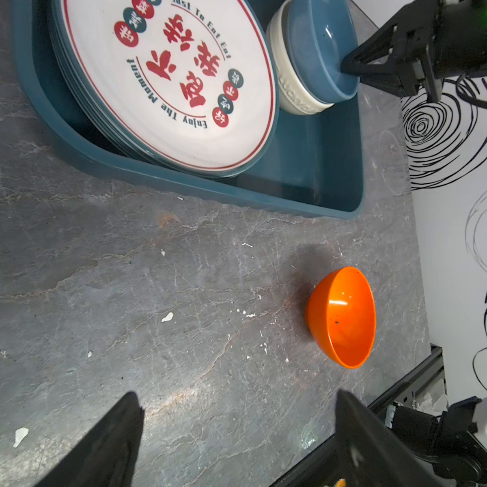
If the blue bowl at (324, 26) were slid sideways to the nearer side edge of the photo, which edge would it reach, left or right?
Answer:
Right
If a hook dragged the orange bowl at (341, 315) horizontally until it reached the nearer side edge of the picture, would it move left or right?
Answer:
Right
